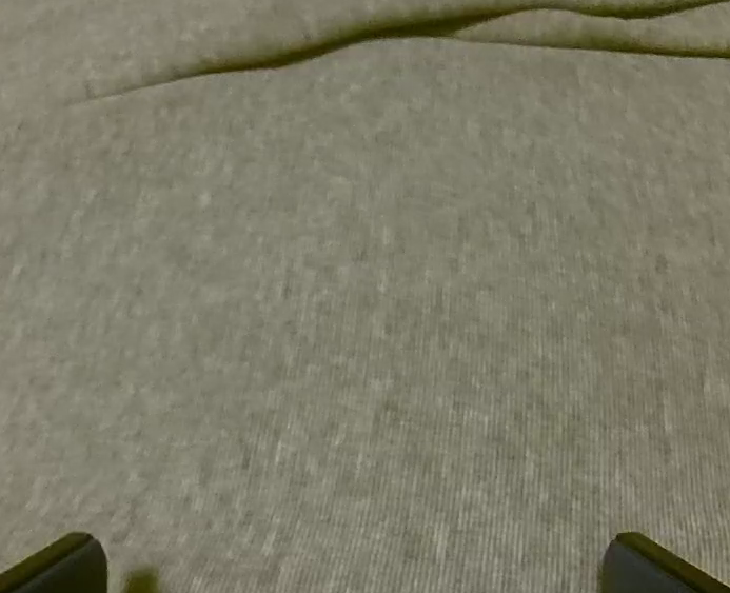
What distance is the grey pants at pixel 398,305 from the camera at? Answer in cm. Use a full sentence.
The distance from the camera to the grey pants at pixel 398,305 is 20.8 cm.
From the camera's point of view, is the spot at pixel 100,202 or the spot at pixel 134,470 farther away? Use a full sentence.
Looking at the spot at pixel 134,470 and the spot at pixel 100,202, the one further back is the spot at pixel 100,202.
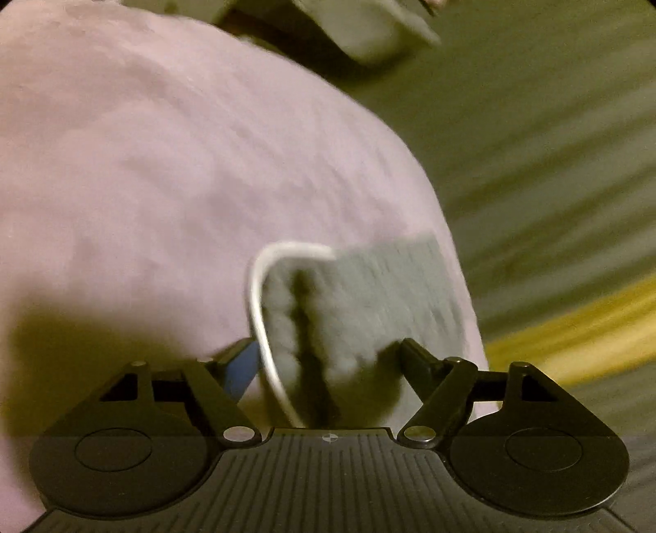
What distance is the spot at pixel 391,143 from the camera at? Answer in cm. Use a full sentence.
The distance from the camera to the spot at pixel 391,143 is 46.1 cm.
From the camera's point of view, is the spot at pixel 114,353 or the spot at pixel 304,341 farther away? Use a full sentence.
Looking at the spot at pixel 304,341 and the spot at pixel 114,353, the one further back is the spot at pixel 304,341.
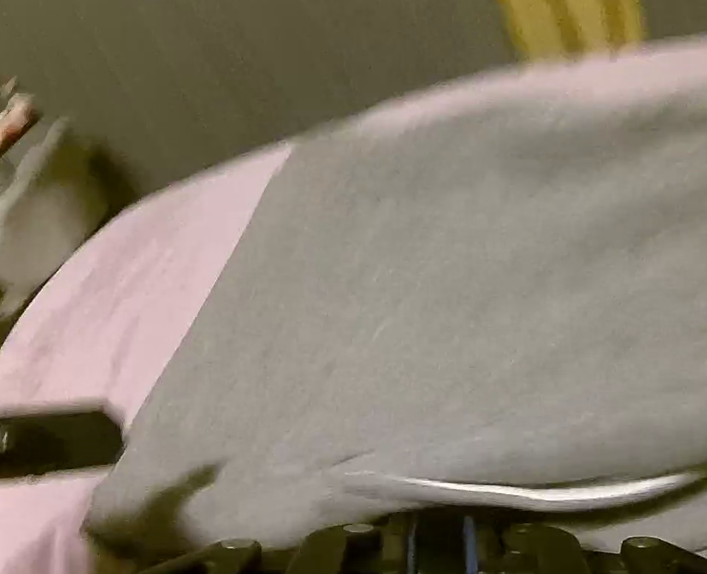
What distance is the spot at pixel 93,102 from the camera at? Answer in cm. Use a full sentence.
The distance from the camera to the spot at pixel 93,102 is 145.5 cm.
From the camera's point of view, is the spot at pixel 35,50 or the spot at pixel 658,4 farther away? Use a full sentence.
Looking at the spot at pixel 658,4 and the spot at pixel 35,50, the one further back is the spot at pixel 35,50.
